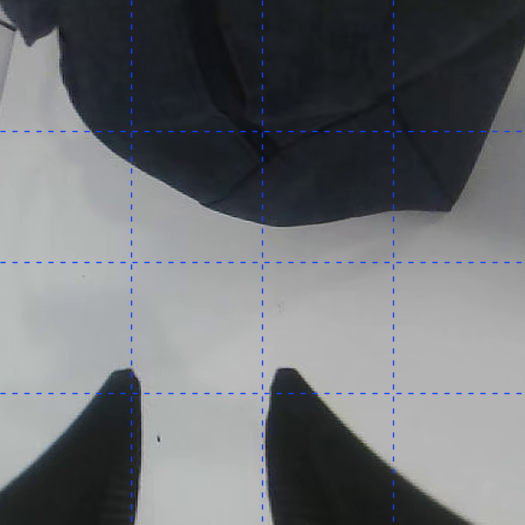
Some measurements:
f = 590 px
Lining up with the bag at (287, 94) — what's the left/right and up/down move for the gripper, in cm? right 2.5 and up 5.5
